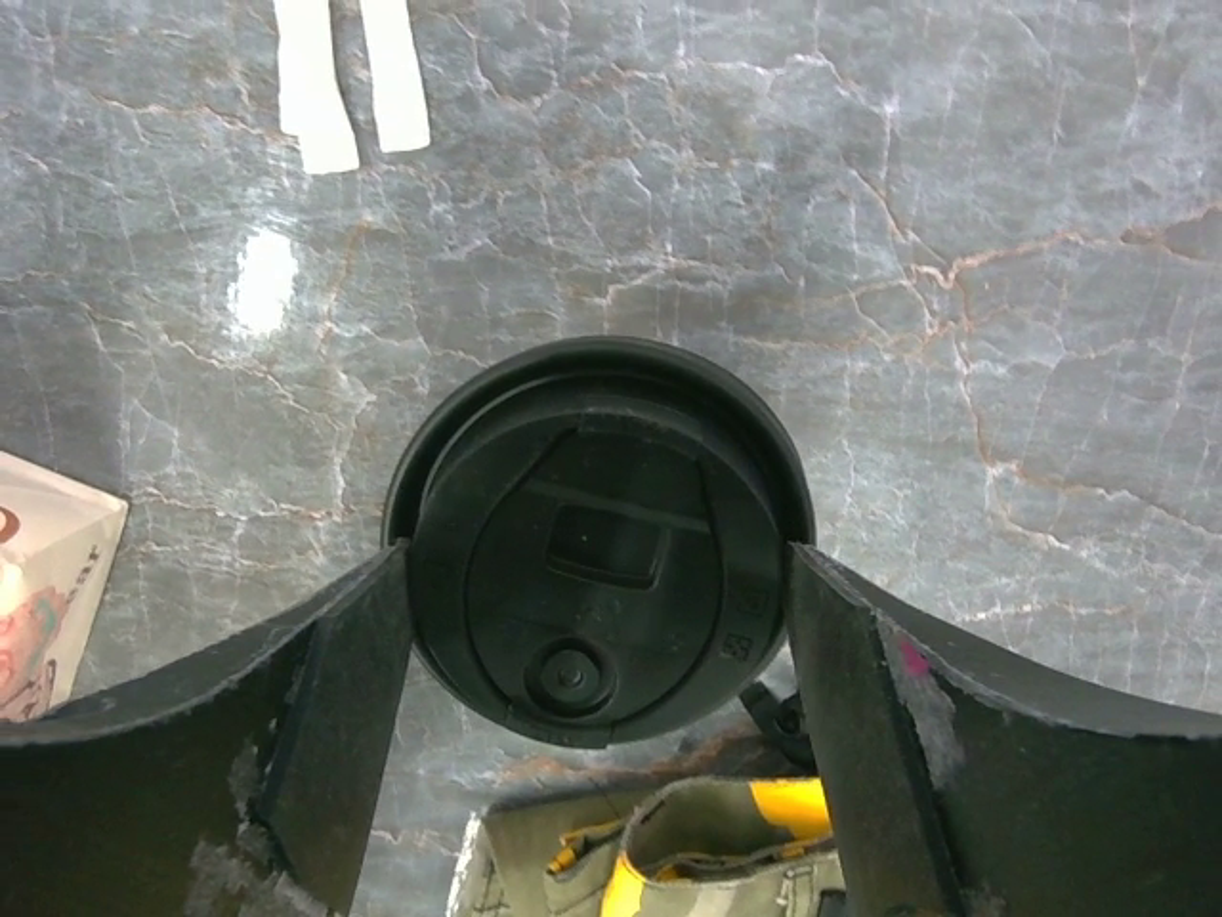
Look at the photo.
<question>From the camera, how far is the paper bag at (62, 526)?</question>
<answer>0.22 meters</answer>
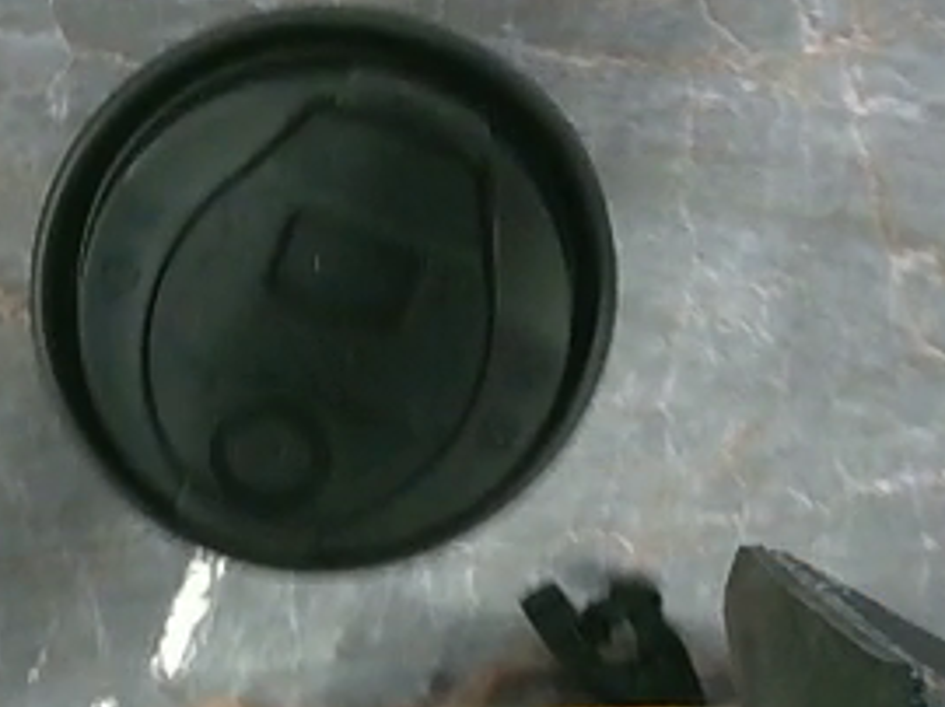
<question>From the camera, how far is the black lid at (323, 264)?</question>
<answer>0.19 meters</answer>
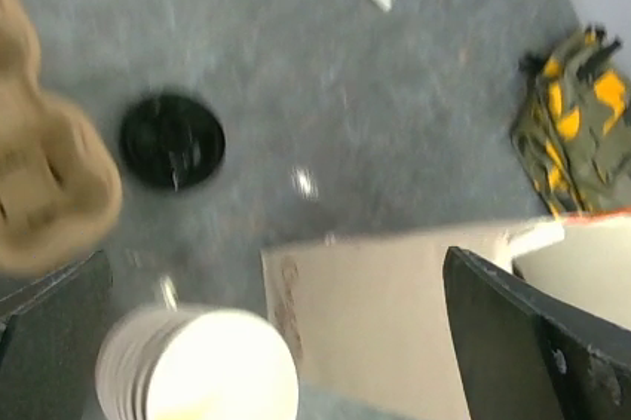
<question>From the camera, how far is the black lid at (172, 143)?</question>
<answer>0.51 meters</answer>
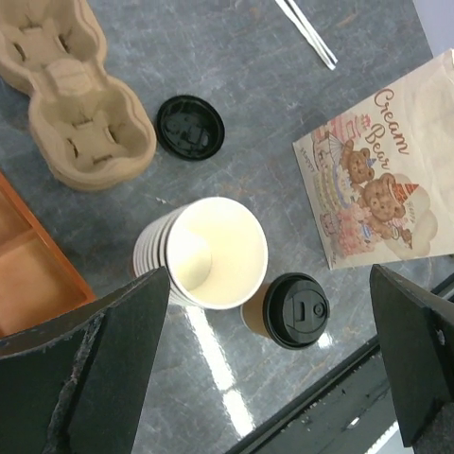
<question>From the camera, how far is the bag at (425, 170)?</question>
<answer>0.41 meters</answer>
